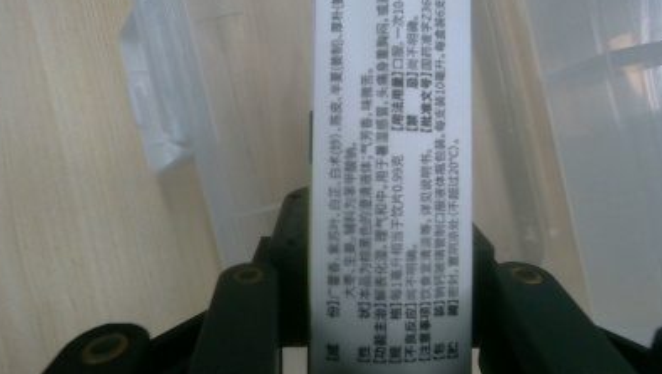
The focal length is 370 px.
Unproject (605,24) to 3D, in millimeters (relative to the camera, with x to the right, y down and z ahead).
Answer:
(186, -110, 247)

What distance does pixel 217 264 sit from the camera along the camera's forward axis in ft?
0.749

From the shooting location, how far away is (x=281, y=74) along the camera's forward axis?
23.1 centimetres

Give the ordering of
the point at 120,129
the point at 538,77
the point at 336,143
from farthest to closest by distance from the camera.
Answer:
the point at 538,77, the point at 120,129, the point at 336,143

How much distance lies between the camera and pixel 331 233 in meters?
0.068

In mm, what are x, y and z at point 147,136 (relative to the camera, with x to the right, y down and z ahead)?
(-86, -23, 169)

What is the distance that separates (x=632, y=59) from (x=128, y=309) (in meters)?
0.370

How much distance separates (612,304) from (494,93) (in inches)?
6.67

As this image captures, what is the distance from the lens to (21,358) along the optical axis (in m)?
0.217

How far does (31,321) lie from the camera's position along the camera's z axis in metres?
0.217

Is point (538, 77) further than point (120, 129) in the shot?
Yes

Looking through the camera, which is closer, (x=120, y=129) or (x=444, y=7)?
(x=444, y=7)

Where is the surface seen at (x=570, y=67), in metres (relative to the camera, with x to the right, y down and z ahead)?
(0.162, -0.080, 0.246)

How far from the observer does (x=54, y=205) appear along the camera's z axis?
219 mm

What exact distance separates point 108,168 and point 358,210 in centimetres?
20.9

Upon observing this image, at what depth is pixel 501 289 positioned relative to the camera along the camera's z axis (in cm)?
6.8

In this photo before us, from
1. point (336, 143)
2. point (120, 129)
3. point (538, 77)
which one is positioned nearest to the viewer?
point (336, 143)

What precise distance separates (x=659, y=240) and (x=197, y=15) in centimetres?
34.5

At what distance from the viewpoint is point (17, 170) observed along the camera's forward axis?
217mm

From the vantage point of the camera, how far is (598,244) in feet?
0.824

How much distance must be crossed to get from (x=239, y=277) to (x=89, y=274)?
0.199 meters

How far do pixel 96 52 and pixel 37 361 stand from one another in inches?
7.50

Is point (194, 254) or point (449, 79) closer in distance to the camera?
point (449, 79)
